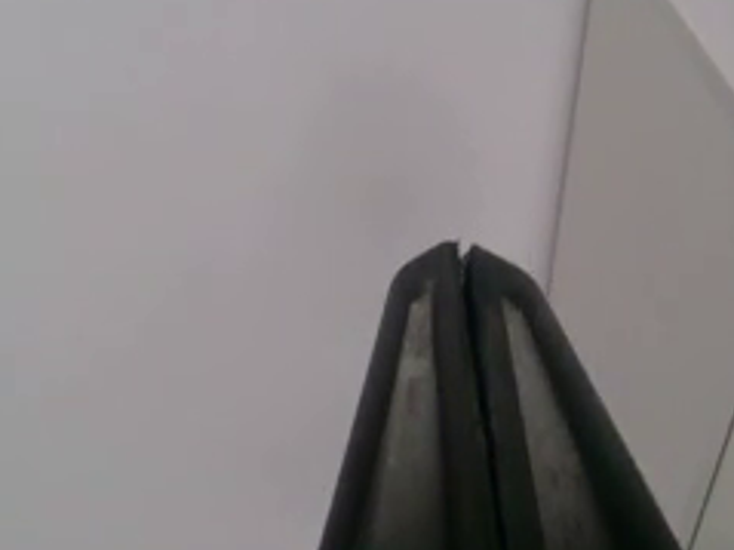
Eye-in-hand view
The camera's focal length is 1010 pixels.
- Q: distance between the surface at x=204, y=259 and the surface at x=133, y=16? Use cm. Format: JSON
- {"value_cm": 17.0}
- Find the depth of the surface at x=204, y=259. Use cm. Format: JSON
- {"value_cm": 66.3}
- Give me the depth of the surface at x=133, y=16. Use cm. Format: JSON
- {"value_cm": 55.6}
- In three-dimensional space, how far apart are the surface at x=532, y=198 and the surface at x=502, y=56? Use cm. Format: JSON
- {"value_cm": 10.2}
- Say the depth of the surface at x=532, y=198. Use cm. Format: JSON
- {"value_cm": 64.6}
